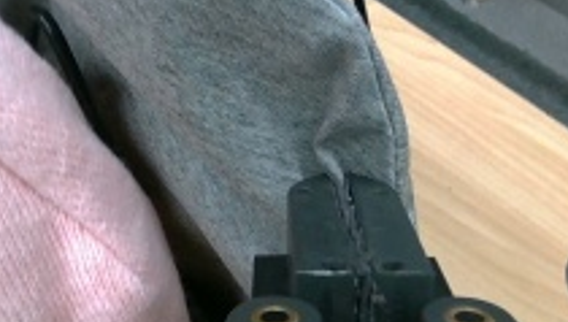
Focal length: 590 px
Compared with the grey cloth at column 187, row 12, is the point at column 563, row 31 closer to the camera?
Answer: no
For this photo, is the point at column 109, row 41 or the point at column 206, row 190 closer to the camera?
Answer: the point at column 109, row 41
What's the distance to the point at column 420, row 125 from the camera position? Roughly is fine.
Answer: 36 cm
